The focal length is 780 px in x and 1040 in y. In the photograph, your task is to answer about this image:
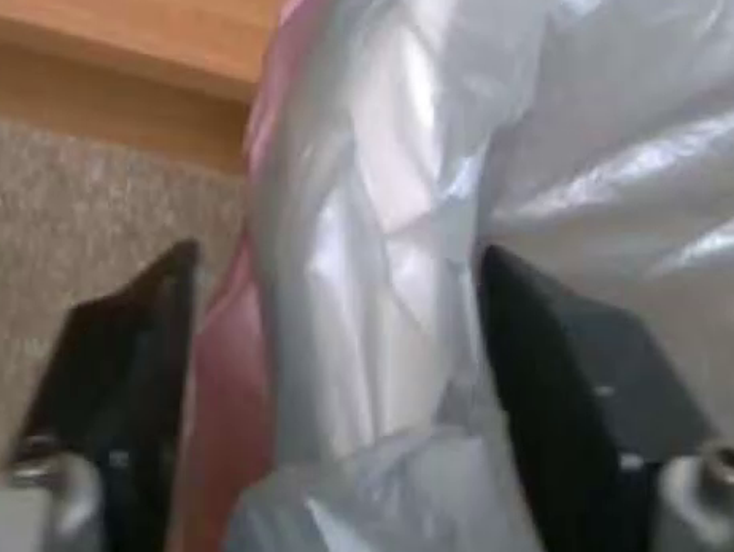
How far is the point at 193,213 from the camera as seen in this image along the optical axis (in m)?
0.394

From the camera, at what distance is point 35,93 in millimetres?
363

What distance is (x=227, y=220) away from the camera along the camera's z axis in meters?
0.399

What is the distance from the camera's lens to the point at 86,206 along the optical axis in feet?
1.235

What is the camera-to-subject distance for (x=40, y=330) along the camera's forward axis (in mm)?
344

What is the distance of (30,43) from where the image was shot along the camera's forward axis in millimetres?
336

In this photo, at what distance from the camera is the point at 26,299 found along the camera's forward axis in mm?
346

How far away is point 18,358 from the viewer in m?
0.335

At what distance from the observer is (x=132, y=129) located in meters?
0.383
